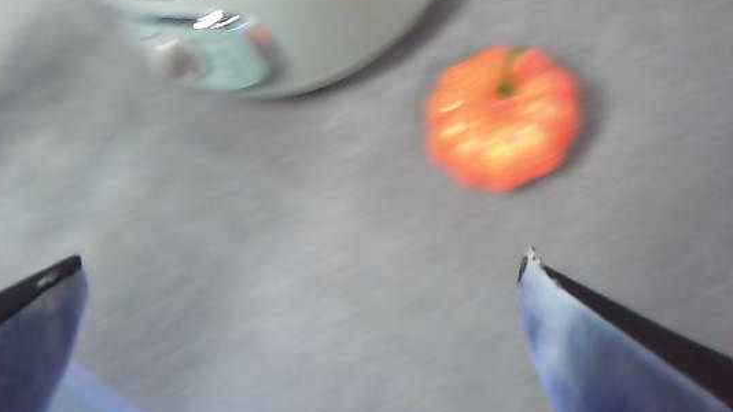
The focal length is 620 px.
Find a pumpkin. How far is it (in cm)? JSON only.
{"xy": [503, 117], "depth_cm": 34.0}
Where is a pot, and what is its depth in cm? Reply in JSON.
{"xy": [308, 6], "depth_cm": 35.7}
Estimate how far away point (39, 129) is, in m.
0.54
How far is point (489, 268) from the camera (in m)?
0.36
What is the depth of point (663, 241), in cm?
33.4
